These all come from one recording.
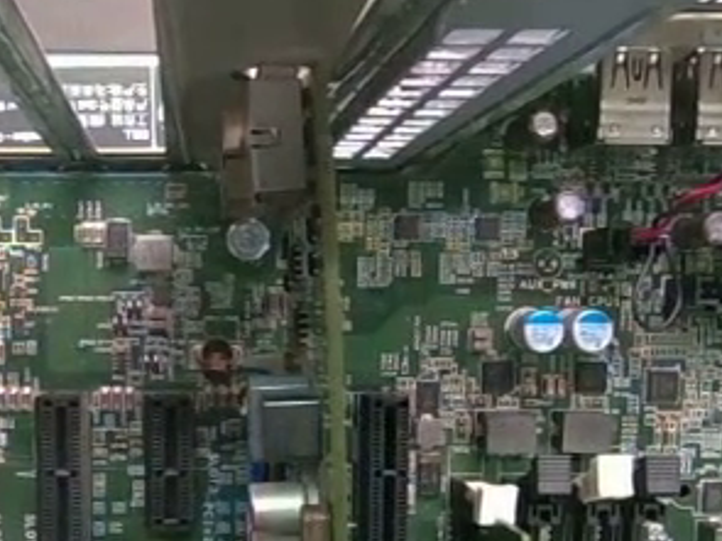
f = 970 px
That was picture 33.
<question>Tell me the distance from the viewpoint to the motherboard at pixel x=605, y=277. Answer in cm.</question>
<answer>20.0 centimetres, roughly.</answer>
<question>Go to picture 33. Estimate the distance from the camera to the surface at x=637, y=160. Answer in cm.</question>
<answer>Close to 20.0 centimetres.</answer>
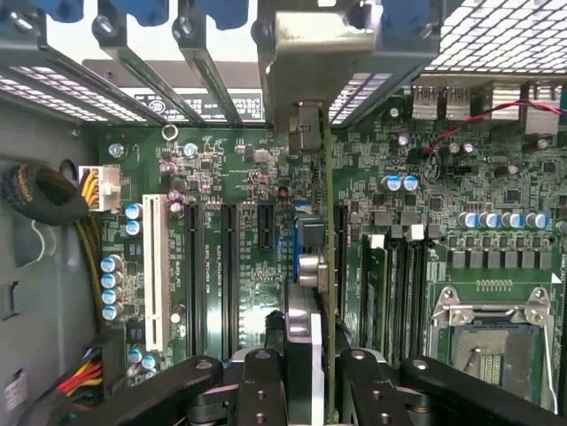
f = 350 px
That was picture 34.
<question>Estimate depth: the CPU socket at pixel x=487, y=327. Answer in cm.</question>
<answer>The camera is 20.5 centimetres from the CPU socket at pixel x=487, y=327.</answer>
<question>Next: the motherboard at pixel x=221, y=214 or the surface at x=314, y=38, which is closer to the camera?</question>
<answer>The surface at x=314, y=38 is nearer the lens.</answer>
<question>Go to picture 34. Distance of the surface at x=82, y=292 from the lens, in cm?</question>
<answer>19.1 centimetres.</answer>
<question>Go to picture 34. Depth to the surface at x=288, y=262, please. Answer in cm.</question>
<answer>It's 20.2 centimetres away.</answer>
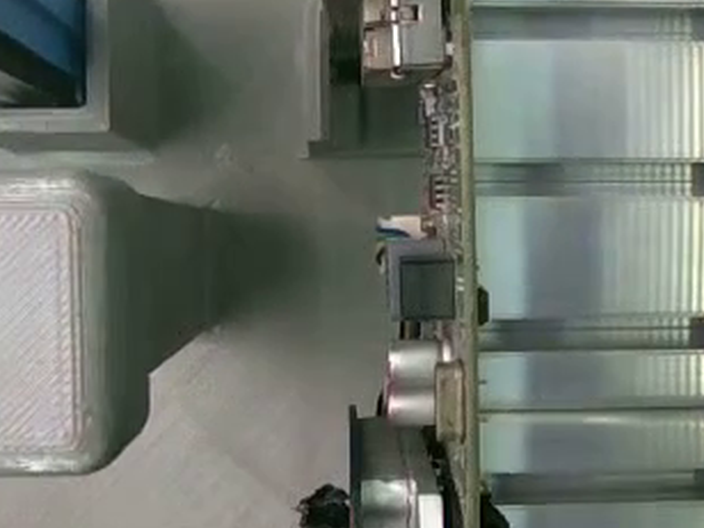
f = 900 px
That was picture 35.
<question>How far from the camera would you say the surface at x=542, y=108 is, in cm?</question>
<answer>Close to 22.9 centimetres.</answer>
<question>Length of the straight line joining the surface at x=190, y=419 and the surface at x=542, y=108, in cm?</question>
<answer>Roughly 11.8 centimetres in a straight line.</answer>
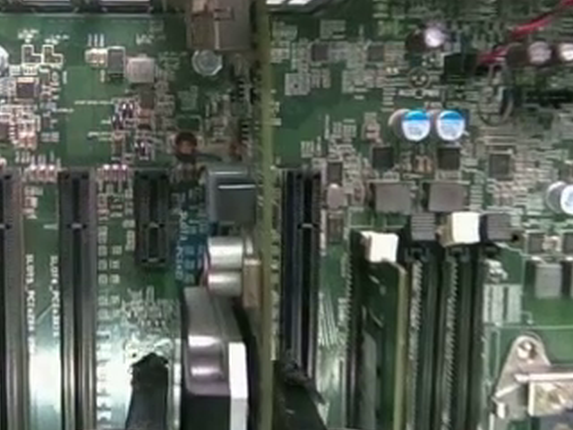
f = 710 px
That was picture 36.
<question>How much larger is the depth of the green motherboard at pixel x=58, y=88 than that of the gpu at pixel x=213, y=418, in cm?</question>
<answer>The green motherboard at pixel x=58, y=88 sits 6.7 centimetres further back.</answer>
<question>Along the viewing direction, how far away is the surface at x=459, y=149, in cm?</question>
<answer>It's about 20.6 centimetres away.</answer>
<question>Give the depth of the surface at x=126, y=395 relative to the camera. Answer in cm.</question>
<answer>19.8 centimetres or so.</answer>
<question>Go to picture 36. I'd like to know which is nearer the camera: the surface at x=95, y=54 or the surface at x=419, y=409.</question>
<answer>Looks like the surface at x=95, y=54.</answer>
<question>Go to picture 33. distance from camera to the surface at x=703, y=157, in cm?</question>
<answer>The depth is 20.2 centimetres.</answer>
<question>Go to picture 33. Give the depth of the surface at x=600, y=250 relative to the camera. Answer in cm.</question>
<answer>Depth: 19.9 centimetres.</answer>
